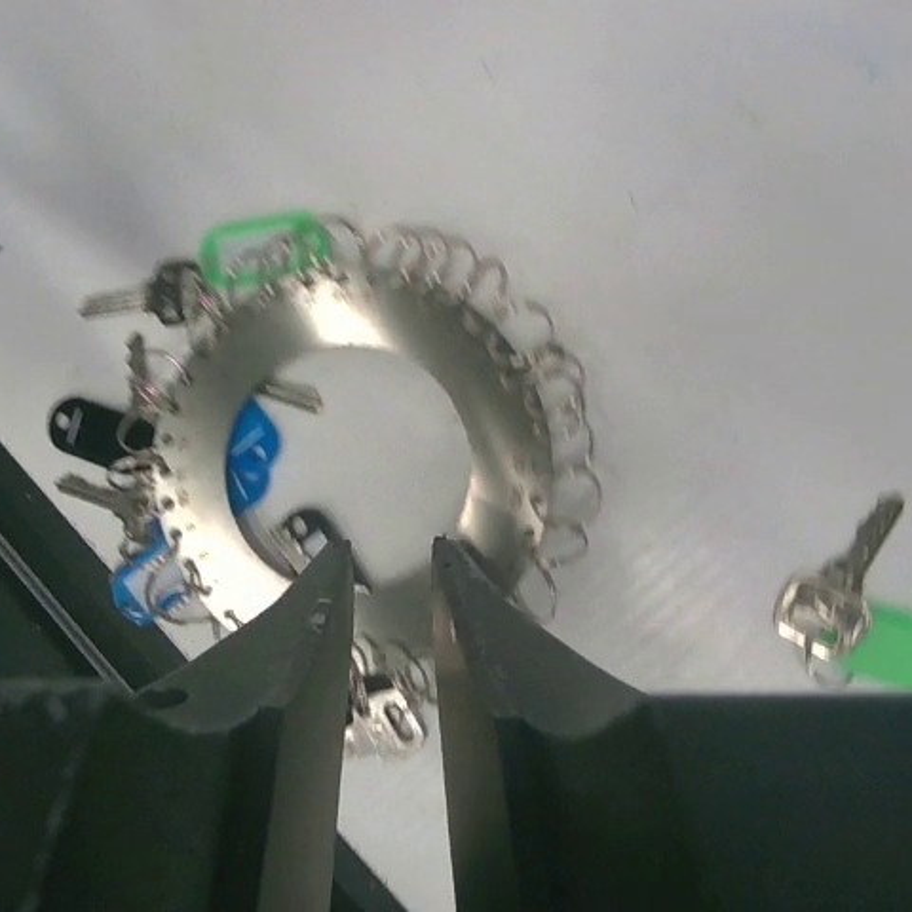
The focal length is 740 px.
Operator: which way to nudge the arm for the silver key located at (823,616), left or right
Reply in plain English.
Robot: Right!
Operator: If the end effector travels 4.5 centimetres straight along where it's pointed, does it stop short of the silver key located at (823,616)? Yes or no?
Robot: no
Operator: Check whether the green key located at (909,650) lies right of the TCP. Yes or no?
Robot: yes
